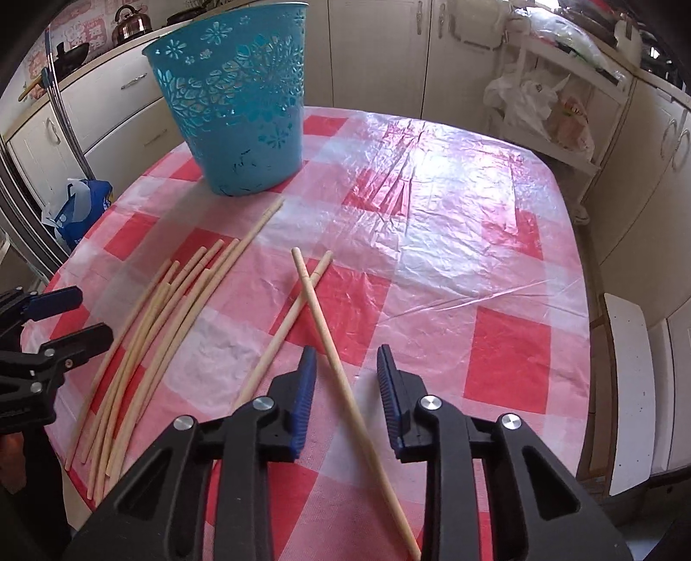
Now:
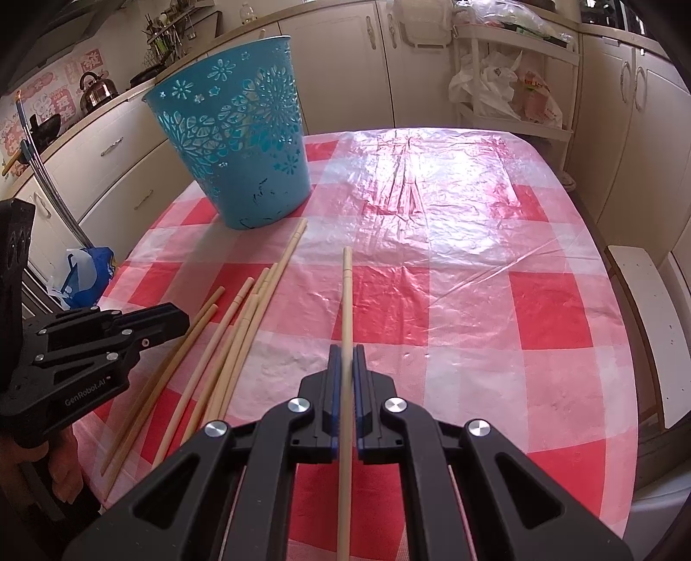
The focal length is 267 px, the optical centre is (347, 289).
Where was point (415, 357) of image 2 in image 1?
[344, 375]
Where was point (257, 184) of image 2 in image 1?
[240, 153]
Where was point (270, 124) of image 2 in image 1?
[261, 95]
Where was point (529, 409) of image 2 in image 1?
hidden
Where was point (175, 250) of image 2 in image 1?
[157, 203]
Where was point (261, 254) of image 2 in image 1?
[230, 225]
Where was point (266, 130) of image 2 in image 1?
[257, 100]
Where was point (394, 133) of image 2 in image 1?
[408, 122]
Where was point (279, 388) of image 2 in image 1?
[209, 369]
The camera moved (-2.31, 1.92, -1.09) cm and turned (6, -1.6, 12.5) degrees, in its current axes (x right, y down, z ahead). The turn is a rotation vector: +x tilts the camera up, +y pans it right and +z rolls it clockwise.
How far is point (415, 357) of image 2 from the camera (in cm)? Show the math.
Same point in image 1: (344, 375)
Lens distortion: small
Without the rotation = (344, 375) rotated by (-6, 1.6, -12.5) degrees = (374, 405)
Disparity in y = 405 - 357 = 48 px
Pixels from centre = 405 - 289 = 116 px
Depth = (focal length × move down - pixels from centre × move ahead) / disparity = (267 × 1.92 - 116 × (-1.09)) / 48 = (512.64 - (-126.44)) / 48 = 639.08 / 48 = 13.3 cm
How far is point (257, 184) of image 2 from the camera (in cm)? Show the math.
Same point in image 1: (240, 153)
Lens distortion: too large to triangulate
Depth by eye ≈ 19.8 cm
